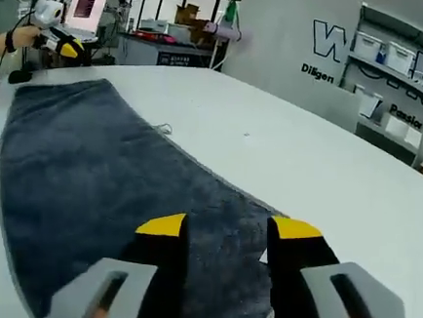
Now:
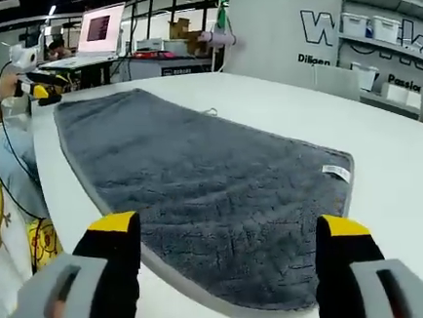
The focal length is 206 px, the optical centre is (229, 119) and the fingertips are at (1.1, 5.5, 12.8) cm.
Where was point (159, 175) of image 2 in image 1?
[65, 215]
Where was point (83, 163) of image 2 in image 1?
[3, 178]
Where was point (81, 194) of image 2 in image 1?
out of view
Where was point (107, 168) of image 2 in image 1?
[22, 192]
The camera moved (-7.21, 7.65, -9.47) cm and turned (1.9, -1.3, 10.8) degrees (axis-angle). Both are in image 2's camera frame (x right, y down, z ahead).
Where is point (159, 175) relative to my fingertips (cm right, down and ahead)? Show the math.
Match in image 1: (65, 215)
Lens distortion: too large to triangulate
Estimated depth ≈ 25.5 cm
Right of the camera ≈ -9.3 cm
Down from the camera ≈ 7.4 cm
Offset = (right, down, depth) - fingertips = (-9.3, 7.4, 25.5) - (1.1, 5.5, 12.8) = (-10.4, 1.9, 12.7) cm
Would closing now pinch that exact spot? no
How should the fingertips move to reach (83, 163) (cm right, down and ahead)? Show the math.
Match in image 1: (3, 178)
Lens distortion: too large to triangulate
Estimated depth ≈ 24.9 cm
Right of the camera ≈ -22.1 cm
Down from the camera ≈ 6.7 cm
Offset = (right, down, depth) - fingertips = (-22.1, 6.7, 24.9) - (1.1, 5.5, 12.8) = (-23.2, 1.2, 12.1) cm
Would closing now pinch that exact spot? no
